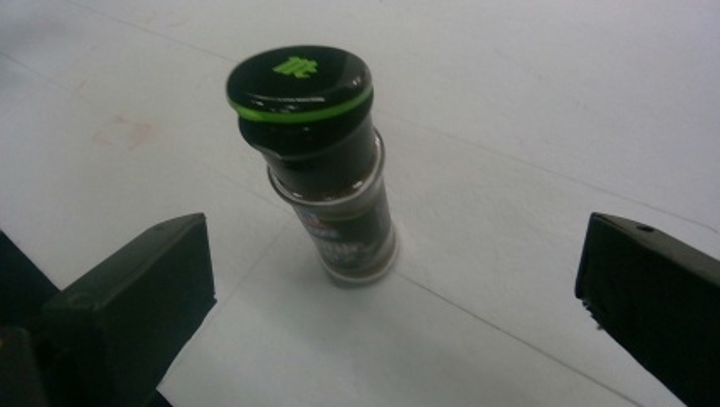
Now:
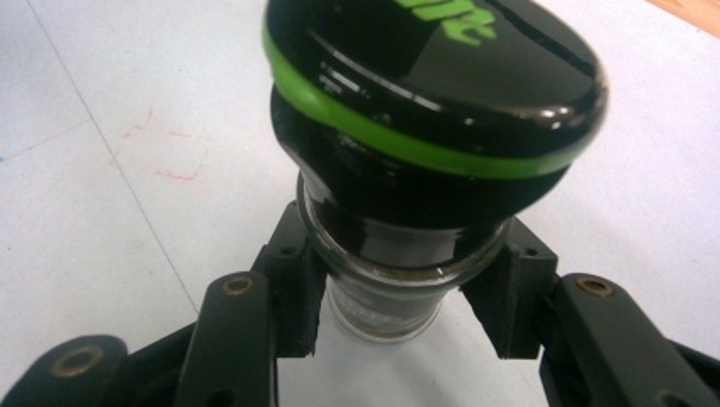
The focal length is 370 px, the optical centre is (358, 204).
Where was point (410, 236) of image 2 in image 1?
on the gripper
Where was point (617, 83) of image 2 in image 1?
out of view
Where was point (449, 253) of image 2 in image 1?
on the gripper
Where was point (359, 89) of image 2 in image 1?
moved
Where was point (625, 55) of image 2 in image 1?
out of view
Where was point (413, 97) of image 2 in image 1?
moved
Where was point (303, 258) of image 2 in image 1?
on the gripper
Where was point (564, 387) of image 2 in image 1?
on the gripper
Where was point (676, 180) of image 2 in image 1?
out of view
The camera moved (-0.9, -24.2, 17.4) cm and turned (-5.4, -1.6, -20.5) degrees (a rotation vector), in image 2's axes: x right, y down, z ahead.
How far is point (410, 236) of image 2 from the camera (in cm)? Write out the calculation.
Same point in image 1: it moves with the camera, so can't triangulate
Depth ~ 5.6 cm
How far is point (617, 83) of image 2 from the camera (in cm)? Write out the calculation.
Same point in image 1: out of view, so can't triangulate
Depth ~ 18.7 cm
